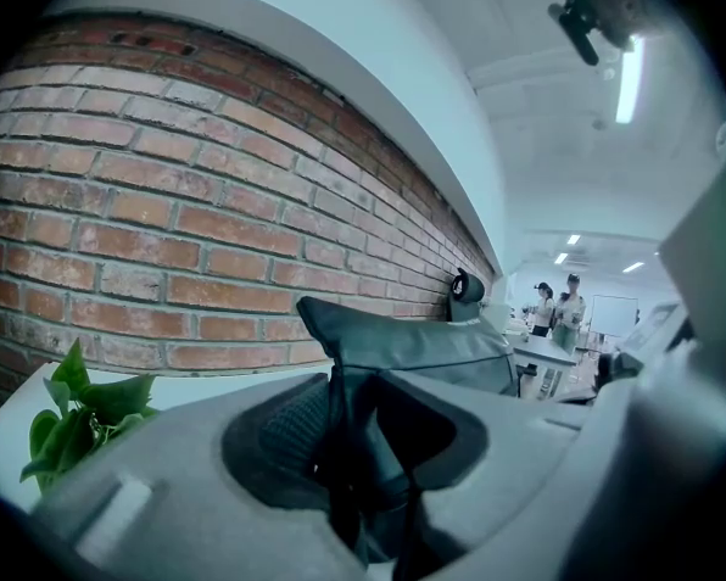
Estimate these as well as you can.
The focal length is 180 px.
How much extra depth does point <357, 269> have over point <303, 208> (cm)? -> 13.1 centimeters
How much extra depth does point <446, 193> have over point <361, 154> (cm)? -> 26.5 centimeters
How much extra depth does point <514, 263> have over point <280, 255> (cm)? -> 164.5 centimeters
Is point <417, 280> less than 100 centimeters from the camera? -> Yep
What is the Euclidean distance between point <514, 263> and point <280, 255> (cm)? -> 268.3 centimeters
How far is it from point <361, 154> over to point <417, 280> (cm)? -> 48.8 centimeters
